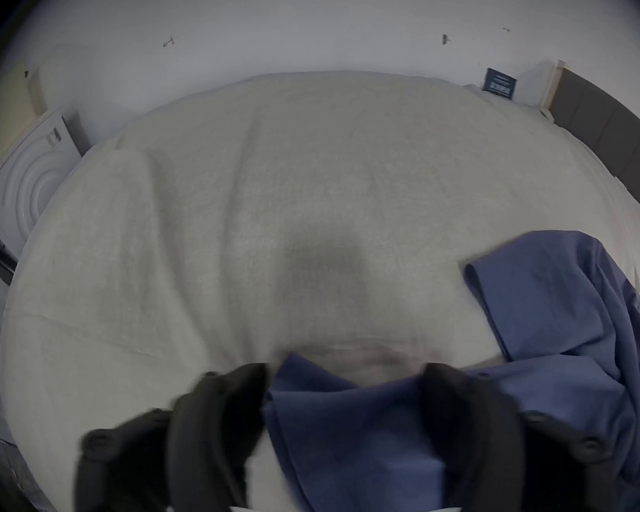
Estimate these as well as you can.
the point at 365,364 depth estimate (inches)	4.0
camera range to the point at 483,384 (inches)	2.4
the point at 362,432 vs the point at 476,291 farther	point at 476,291
